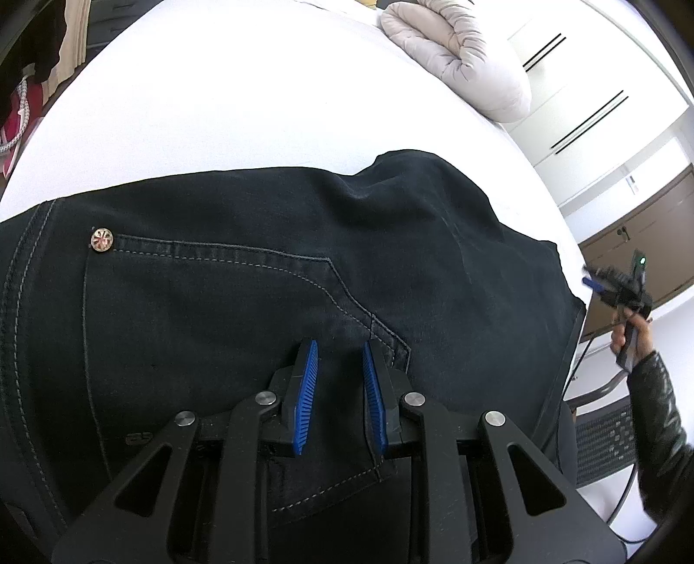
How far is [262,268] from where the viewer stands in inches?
4.52

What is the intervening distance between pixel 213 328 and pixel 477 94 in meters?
1.183

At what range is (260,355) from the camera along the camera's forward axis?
0.107 m

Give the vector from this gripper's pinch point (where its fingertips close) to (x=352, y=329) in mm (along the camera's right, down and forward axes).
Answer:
(6, -11, 0)

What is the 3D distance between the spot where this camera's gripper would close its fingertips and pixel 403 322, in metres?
0.039

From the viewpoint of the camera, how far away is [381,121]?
32.7cm

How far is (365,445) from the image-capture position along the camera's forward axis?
11.0 cm

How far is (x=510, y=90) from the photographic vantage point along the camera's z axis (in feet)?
2.505

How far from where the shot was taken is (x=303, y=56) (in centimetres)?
33.3

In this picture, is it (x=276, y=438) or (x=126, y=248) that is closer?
(x=276, y=438)

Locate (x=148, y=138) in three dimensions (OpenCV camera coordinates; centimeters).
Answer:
(-15.3, -11.2, 15.0)

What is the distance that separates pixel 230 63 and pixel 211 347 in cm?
34.7

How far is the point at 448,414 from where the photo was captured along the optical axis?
6.8 centimetres

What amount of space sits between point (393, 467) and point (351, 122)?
334mm

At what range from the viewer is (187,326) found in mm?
94

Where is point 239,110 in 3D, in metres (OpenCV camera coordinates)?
(-0.097, -0.161, 0.206)

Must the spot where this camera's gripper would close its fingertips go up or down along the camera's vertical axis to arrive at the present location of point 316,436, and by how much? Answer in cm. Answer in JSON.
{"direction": "down", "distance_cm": 3.4}

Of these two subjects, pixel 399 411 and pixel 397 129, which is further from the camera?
pixel 397 129

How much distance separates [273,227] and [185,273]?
48 mm

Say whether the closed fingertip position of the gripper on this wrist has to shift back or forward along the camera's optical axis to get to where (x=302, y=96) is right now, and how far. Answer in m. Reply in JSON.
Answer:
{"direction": "forward", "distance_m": 0.135}

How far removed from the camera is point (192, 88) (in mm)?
191

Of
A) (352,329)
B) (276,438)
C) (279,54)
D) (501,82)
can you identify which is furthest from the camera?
(501,82)

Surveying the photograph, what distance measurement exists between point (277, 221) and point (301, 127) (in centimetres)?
16.3

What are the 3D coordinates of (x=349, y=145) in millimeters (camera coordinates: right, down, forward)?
(9, -142, 259)

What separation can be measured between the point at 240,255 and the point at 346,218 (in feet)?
0.211

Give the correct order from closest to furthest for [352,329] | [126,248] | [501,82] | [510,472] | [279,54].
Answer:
[510,472], [126,248], [352,329], [279,54], [501,82]
